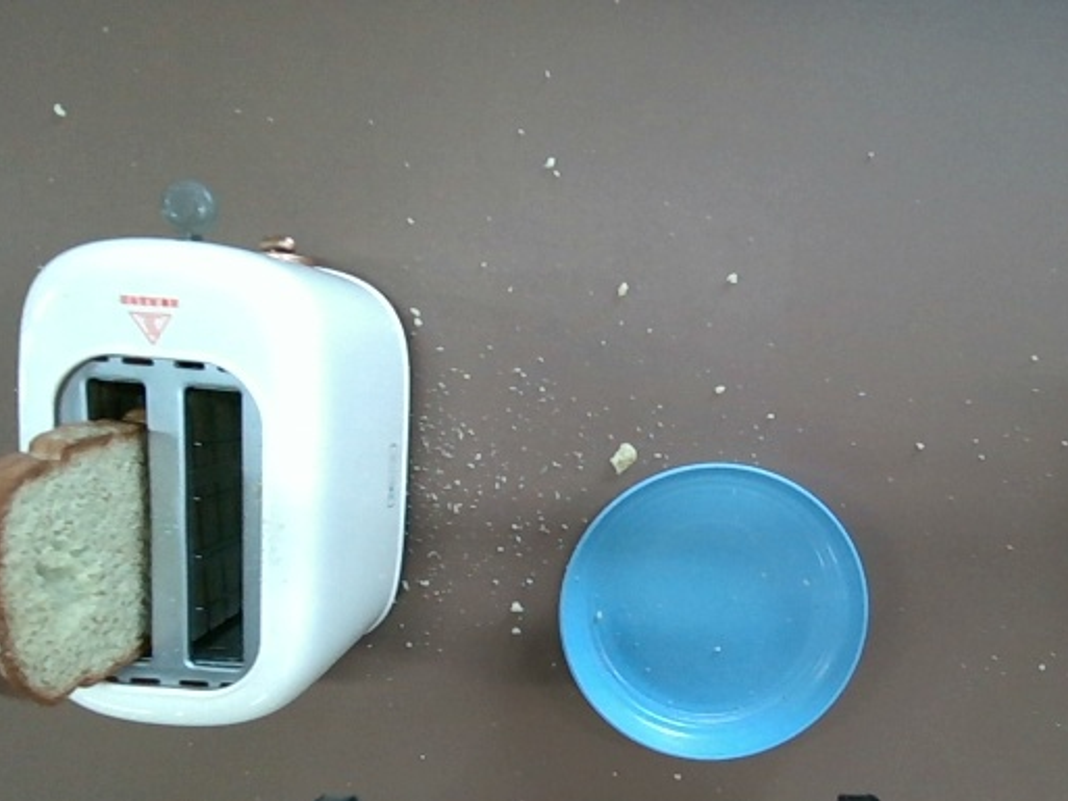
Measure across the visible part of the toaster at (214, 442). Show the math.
True size ≈ 21.5 cm
Opposite edges: (214, 244), (214, 722)
Size in pixels = 722 - 244 = 478 px
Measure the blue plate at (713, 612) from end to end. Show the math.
True size ≈ 19.8 cm
Opposite edges: (561, 611), (867, 611)
Size in pixels = 867 - 561 = 306 px
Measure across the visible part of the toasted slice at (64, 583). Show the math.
True size ≈ 11.0 cm
Opposite edges: (64, 425), (64, 695)
Size in pixels = 695 - 425 = 270 px
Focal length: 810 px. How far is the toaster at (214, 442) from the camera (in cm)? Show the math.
Distance = focal length * true size / size in pixels = 810 * 21.5 / 478 = 36.4 cm
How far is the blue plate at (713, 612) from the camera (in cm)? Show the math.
Distance = focal length * true size / size in pixels = 810 * 19.8 / 306 = 52.4 cm
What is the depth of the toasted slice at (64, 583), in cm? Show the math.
Distance = focal length * true size / size in pixels = 810 * 11.0 / 270 = 33.0 cm
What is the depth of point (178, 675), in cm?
37.1
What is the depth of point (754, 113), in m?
0.486
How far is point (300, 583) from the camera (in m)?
0.367
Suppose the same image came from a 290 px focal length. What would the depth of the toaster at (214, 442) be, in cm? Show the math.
Distance = focal length * true size / size in pixels = 290 * 21.5 / 478 = 13.0 cm
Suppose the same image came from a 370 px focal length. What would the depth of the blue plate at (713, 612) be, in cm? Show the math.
Distance = focal length * true size / size in pixels = 370 * 19.8 / 306 = 23.9 cm
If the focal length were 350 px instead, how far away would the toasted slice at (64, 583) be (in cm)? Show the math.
Distance = focal length * true size / size in pixels = 350 * 11.0 / 270 = 14.3 cm
